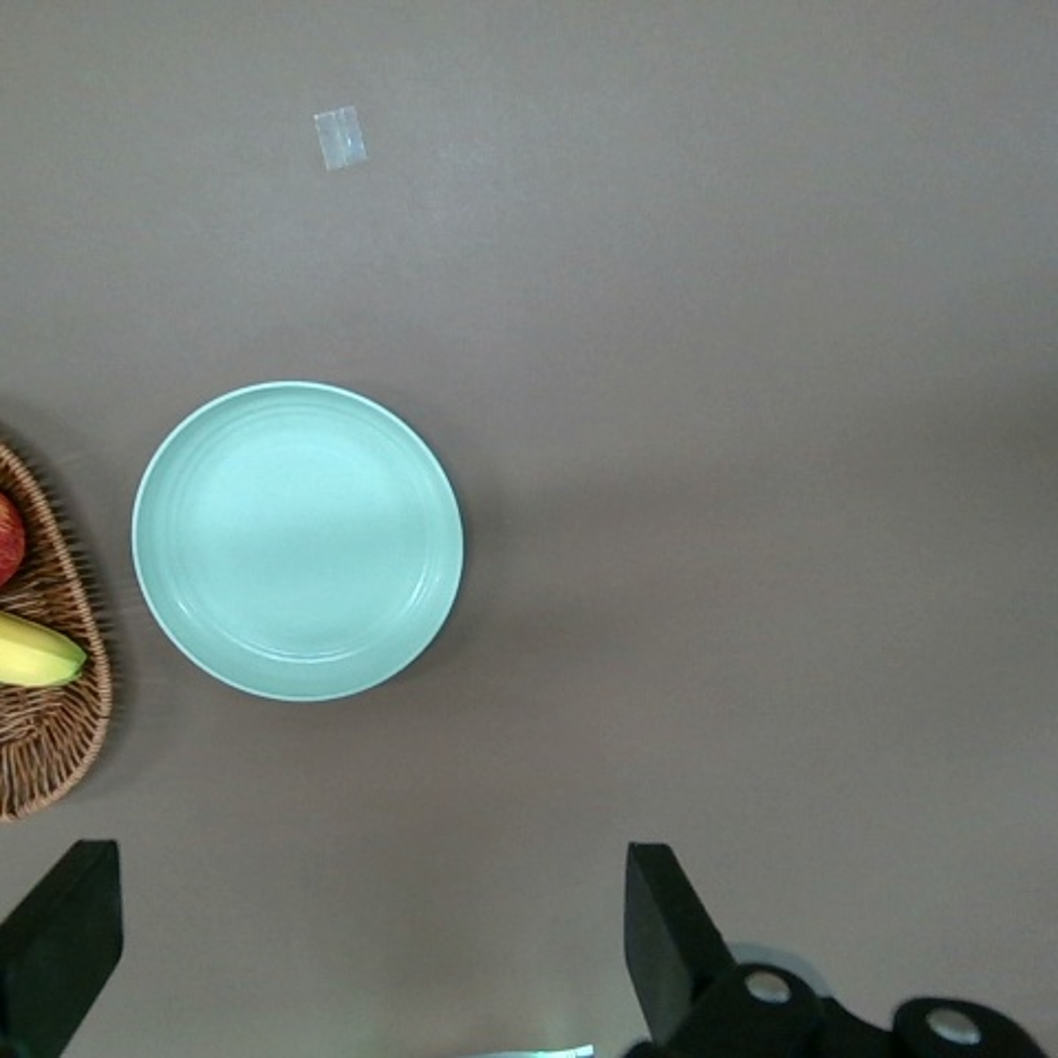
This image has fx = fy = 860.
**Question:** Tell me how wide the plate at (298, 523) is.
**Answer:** 197 mm

